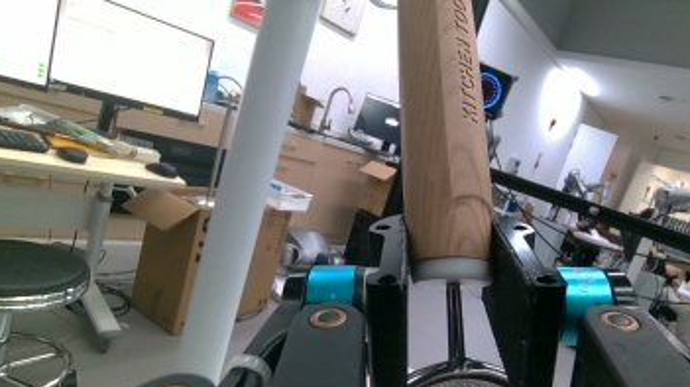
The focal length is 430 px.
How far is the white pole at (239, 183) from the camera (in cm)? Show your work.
True size: about 1.8 cm
Edges: (220, 179), (268, 191)
Apparent size = sqrt((268 - 220)^2 + (191 - 179)^2) = 49 px
Distance from the camera = focal length * true size / apparent size = 430 * 1.8 / 49 = 15.8 cm
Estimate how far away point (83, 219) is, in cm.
155.9
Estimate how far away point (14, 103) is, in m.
1.506
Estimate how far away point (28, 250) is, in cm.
105.9
